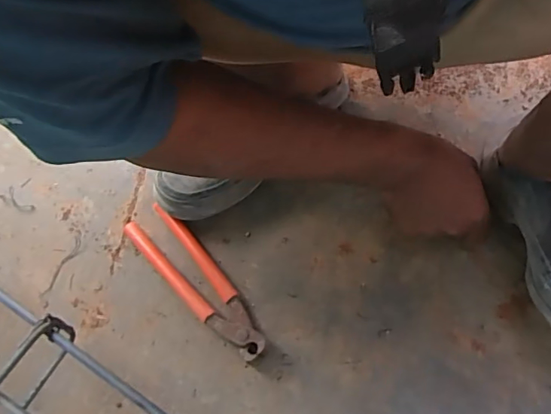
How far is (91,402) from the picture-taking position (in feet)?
1.699

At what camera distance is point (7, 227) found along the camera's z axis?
63.2 centimetres

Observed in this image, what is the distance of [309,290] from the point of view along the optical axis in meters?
0.523

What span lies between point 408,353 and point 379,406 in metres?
0.057

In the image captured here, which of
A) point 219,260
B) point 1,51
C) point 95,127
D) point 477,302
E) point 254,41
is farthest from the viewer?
point 219,260

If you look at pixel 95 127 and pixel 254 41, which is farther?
pixel 254 41

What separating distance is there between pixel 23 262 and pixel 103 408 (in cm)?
20.9

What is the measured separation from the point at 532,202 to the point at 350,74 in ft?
1.011

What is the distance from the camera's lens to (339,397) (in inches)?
18.61

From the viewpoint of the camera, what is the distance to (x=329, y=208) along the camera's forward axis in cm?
56.0

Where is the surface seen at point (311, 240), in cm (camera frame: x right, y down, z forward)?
(4.2, 3.7, 54.9)

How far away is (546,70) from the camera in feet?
1.910

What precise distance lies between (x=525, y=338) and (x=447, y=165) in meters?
0.188

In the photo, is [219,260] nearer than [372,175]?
No

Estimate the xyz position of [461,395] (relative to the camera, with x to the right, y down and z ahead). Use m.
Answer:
(0.173, 0.175, 0.445)

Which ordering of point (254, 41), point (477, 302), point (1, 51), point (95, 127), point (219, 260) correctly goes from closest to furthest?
1. point (1, 51)
2. point (95, 127)
3. point (254, 41)
4. point (477, 302)
5. point (219, 260)

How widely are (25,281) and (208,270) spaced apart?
22.3cm

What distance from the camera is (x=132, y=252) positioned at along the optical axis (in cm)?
58.8

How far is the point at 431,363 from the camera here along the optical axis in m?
0.463

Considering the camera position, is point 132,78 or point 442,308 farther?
point 442,308

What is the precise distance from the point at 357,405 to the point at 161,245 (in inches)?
10.97

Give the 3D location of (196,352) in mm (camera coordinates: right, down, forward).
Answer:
(-80, 150, 524)

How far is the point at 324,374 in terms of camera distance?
48.3 cm
